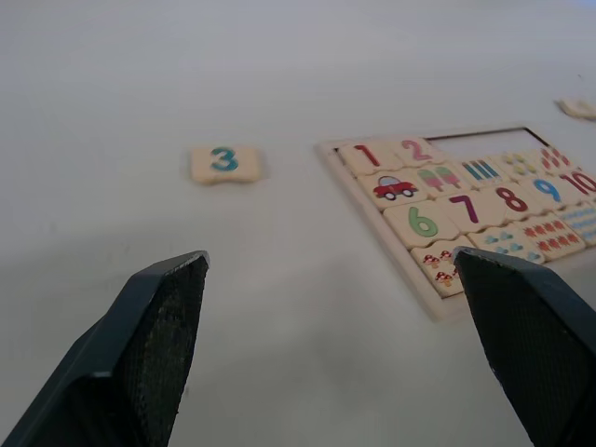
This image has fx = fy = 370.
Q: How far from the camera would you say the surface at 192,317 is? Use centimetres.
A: 8.9 cm
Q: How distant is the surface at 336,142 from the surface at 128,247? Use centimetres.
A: 13.8 cm
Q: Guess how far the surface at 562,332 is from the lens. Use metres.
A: 0.062 m
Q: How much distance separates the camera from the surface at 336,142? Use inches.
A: 9.1 in
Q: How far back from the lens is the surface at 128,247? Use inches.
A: 6.0 in
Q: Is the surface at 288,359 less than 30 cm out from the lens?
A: yes
